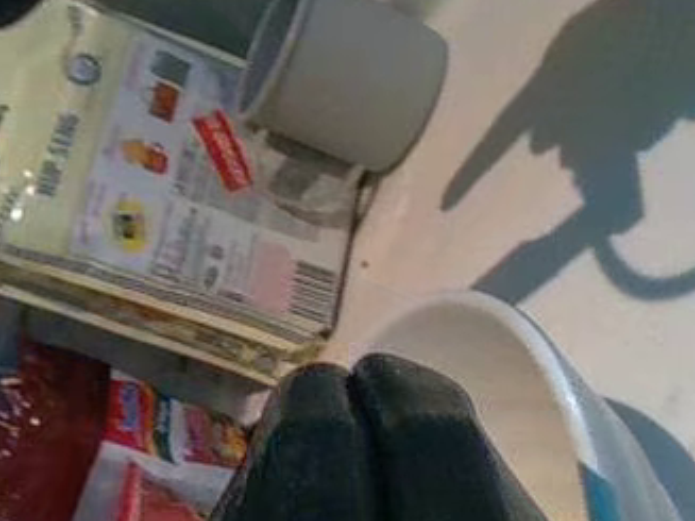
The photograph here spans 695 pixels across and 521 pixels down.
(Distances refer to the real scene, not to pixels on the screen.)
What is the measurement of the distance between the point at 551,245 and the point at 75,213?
0.232 m

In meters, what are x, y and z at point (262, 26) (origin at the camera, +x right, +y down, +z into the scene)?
(-0.046, -0.124, 0.467)

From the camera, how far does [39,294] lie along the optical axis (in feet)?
1.445

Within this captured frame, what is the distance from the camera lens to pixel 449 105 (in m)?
0.404

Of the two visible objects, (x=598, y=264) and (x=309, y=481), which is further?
(x=598, y=264)

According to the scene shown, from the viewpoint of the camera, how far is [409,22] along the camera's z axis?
431mm

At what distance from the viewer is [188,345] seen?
472 mm

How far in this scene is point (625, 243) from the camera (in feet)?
0.793

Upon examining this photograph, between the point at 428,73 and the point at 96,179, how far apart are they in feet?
0.548

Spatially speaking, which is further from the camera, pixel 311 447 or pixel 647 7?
pixel 647 7

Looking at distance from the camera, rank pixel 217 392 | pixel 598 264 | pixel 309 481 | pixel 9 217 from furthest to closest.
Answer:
pixel 217 392 > pixel 9 217 > pixel 598 264 > pixel 309 481

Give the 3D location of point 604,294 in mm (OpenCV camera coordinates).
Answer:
(70, 10, 242)

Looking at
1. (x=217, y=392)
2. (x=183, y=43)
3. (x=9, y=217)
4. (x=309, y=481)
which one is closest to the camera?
(x=309, y=481)

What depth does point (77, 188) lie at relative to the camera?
0.408 meters

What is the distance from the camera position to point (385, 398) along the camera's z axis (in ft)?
0.275

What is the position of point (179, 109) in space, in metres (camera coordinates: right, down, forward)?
(-0.087, -0.077, 0.444)

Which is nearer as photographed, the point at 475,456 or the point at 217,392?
the point at 475,456

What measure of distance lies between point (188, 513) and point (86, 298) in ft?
0.426

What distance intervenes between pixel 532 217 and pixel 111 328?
10.09 inches

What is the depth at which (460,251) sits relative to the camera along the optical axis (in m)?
0.342

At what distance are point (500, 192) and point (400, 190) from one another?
0.110 meters

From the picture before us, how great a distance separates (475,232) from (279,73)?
0.131 m

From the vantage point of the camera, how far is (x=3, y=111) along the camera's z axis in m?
0.458
